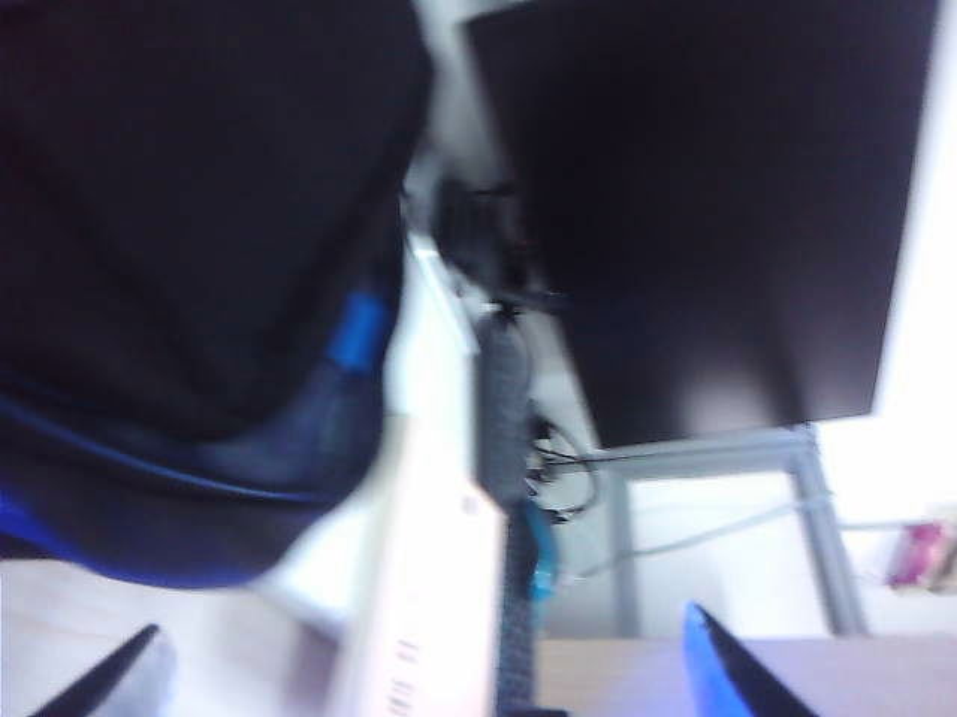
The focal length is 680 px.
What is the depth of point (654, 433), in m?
0.82
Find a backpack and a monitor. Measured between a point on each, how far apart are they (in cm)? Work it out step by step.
Backpack: pixel (195, 254), depth ≈ 20.4 cm
Monitor: pixel (703, 209), depth ≈ 58.4 cm
Difference in the image plane ≈ 28.8 cm
Depth difference = 58.4 - 20.4 = 38.0 cm
Straight-line distance = sqrt(difference in the image plane^2 + depth difference^2) = sqrt(28.8^2 + 38.0^2) = 47.7 cm
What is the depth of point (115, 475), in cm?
16.1
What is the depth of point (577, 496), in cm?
101.5
